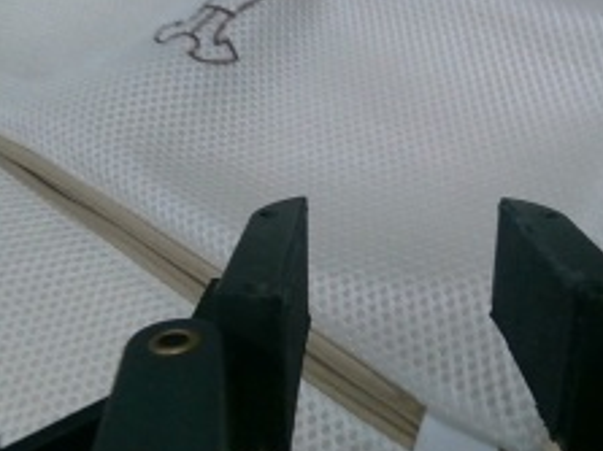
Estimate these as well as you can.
closer to camera (the zipper located at (377, 382) vs the spot at (79, 174))	The zipper located at (377, 382).
camera-to-spot at (566, 85) distance	22.9 cm.
the spot at (212, 195) depth from viewpoint	22.3 cm.
depth diff the spot at (169, 25) - the spot at (561, 85)	4.3 cm.
